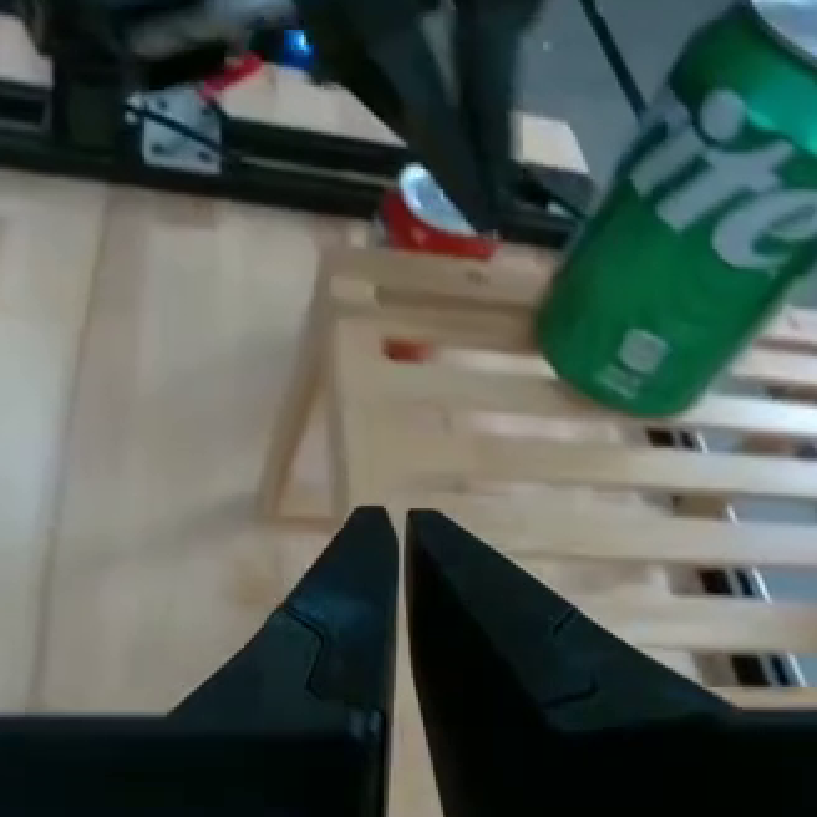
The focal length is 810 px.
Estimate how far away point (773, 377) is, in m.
0.308
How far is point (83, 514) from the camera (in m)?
0.390
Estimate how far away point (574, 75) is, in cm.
271.3
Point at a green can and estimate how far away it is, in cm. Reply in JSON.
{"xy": [718, 195], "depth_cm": 21.5}
